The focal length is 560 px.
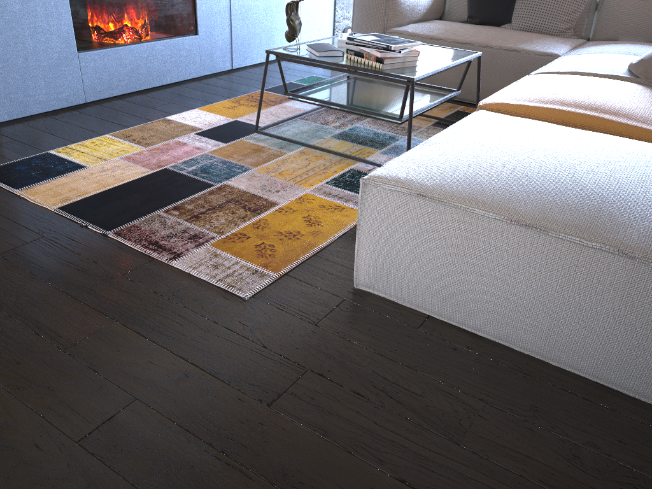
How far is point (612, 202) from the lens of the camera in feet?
4.34

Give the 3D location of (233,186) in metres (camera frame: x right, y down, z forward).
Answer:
(-0.36, -0.24, 2.22)

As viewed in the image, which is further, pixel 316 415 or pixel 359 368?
pixel 359 368

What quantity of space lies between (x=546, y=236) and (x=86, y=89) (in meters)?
2.67

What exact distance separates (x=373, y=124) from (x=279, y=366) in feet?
6.41

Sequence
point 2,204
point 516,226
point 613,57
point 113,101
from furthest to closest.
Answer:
1. point 113,101
2. point 613,57
3. point 2,204
4. point 516,226

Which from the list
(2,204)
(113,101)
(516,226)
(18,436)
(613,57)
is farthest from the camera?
(113,101)

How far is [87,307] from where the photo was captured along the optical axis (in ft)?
4.95

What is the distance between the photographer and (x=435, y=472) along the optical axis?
43.4 inches

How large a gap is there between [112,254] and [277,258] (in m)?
0.51

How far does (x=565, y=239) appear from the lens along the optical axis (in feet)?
4.11

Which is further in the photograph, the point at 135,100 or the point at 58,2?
the point at 135,100

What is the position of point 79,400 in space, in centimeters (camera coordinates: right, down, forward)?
(-53, 33, 122)

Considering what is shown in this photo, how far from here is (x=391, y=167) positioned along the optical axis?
1.54m

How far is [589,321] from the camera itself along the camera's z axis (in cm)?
127

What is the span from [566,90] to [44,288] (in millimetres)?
1959

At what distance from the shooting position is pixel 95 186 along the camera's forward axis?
2157 mm

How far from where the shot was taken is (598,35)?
3605 mm

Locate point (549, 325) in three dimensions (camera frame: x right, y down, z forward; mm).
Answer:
(527, 183, 1331)

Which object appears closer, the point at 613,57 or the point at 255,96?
the point at 613,57

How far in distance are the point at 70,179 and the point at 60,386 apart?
118 cm

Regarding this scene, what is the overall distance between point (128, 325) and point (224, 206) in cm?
71

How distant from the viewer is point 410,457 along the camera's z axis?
1130 mm
